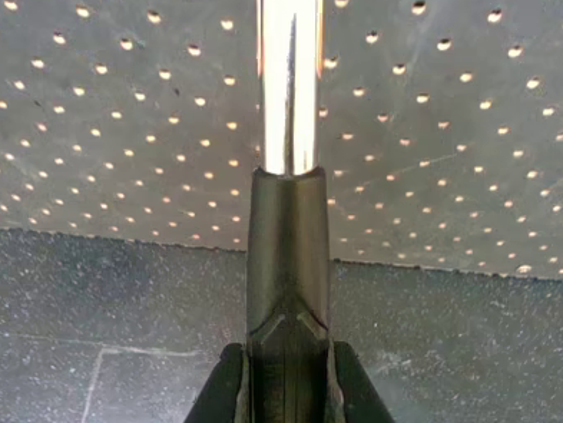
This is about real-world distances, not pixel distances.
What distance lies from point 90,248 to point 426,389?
8.92 inches

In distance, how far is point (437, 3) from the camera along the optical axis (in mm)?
150

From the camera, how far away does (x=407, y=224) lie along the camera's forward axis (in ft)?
0.861

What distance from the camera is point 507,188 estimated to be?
229 millimetres

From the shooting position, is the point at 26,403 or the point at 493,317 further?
the point at 493,317

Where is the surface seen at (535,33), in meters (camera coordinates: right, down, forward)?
(0.086, -0.060, 0.156)

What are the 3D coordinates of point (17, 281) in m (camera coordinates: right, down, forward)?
(-0.166, 0.044, 0.297)

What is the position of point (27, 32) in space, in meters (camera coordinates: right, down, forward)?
(-0.095, -0.067, 0.175)

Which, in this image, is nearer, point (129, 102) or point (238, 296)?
point (129, 102)

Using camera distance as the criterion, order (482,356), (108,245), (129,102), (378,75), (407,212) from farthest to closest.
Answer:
(108,245) > (482,356) > (407,212) > (129,102) > (378,75)

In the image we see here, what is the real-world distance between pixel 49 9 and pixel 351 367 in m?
0.161

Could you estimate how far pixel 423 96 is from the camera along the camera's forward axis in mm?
186

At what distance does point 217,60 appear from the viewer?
0.179m

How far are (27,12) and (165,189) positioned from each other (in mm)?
110

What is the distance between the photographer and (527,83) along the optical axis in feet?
0.572

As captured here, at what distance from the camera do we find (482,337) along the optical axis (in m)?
0.291

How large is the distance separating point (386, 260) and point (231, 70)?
169 millimetres

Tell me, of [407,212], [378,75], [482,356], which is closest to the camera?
[378,75]

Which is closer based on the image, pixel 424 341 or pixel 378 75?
pixel 378 75

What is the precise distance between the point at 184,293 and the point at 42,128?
12.8 centimetres

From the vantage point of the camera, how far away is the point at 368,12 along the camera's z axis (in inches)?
6.12

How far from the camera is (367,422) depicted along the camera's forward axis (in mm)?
68

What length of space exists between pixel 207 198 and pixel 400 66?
129mm
